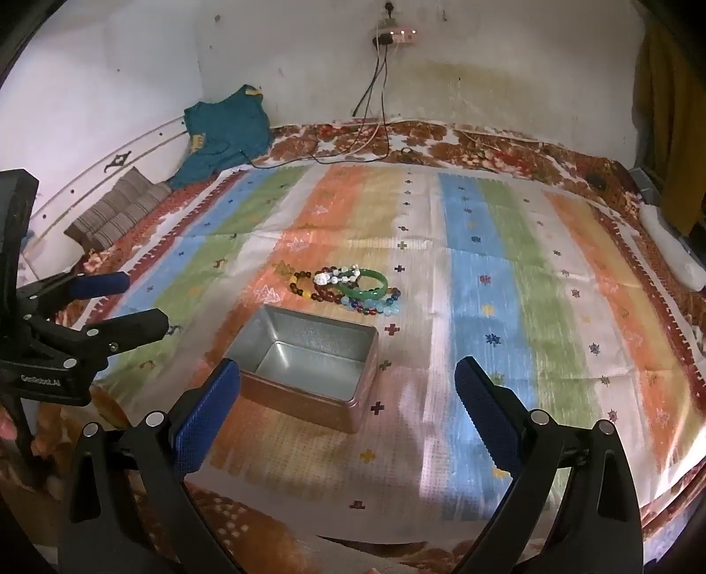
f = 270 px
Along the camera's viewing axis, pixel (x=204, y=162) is 84 cm out.
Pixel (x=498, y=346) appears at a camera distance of 31 cm.
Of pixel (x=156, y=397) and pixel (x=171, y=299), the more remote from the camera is pixel (x=171, y=299).
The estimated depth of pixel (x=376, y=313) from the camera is 37 cm.
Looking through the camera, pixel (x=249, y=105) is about 97 cm away.
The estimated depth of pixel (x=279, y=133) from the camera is 101 cm.
